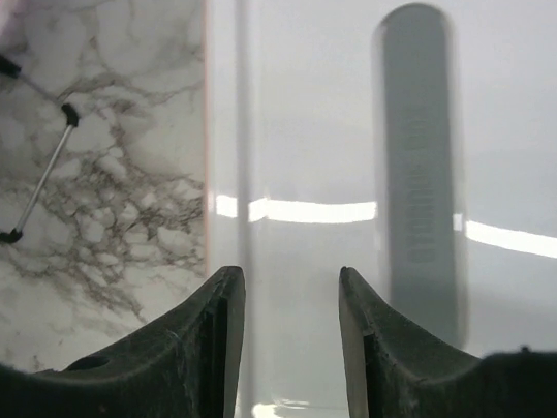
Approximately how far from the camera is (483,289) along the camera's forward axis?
19.5 cm

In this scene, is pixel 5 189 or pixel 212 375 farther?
pixel 5 189

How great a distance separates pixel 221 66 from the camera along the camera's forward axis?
24.3 cm

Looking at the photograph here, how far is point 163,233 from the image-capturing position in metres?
0.429

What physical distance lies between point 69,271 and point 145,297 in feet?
0.298

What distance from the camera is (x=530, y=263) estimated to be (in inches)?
7.46

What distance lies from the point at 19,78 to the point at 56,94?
5.5 centimetres

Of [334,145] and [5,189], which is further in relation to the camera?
[5,189]

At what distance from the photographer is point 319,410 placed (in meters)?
0.215

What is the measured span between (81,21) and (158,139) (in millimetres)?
161

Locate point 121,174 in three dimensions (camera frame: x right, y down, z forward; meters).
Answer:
(-0.153, -0.034, 0.449)

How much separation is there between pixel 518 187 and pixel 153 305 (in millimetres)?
339

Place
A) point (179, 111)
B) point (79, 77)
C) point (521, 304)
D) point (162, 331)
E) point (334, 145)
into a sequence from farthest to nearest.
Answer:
1. point (79, 77)
2. point (179, 111)
3. point (334, 145)
4. point (521, 304)
5. point (162, 331)

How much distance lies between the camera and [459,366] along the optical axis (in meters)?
0.069

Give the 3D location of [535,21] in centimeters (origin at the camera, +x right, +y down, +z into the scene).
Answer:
(11.7, -8.5, 19.6)

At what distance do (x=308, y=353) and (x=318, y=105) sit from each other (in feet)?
0.405

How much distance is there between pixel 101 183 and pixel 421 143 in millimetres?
345

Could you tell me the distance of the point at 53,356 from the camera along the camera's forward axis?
1.507 feet

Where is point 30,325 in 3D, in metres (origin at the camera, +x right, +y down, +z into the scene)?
(-0.254, 0.120, 0.471)

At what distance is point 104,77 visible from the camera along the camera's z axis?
464 mm

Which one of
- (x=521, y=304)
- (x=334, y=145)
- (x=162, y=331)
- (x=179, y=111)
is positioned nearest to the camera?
(x=162, y=331)

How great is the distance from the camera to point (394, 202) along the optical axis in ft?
0.689

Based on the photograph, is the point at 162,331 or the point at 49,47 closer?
the point at 162,331
